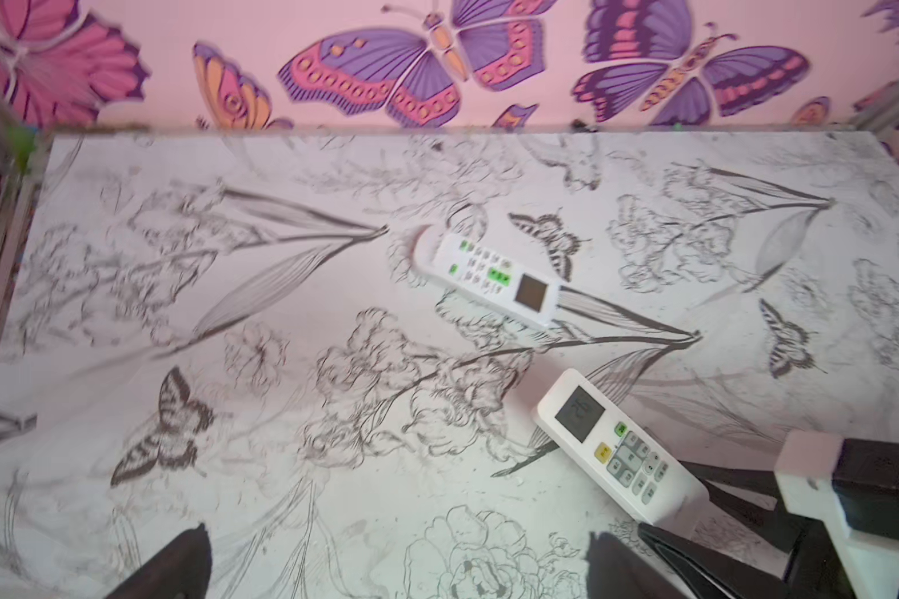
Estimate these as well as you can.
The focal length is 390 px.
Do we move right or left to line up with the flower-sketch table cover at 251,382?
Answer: left
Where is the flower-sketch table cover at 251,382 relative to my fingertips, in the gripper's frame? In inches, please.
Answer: left: 4.7 in, down: 3.6 in and forward: 8.5 in
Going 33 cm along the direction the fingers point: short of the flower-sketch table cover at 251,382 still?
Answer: no
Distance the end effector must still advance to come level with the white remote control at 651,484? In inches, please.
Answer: roughly 5.6 in
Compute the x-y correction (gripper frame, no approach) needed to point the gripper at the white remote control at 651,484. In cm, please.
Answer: right: 19.0 cm and down: 12.9 cm
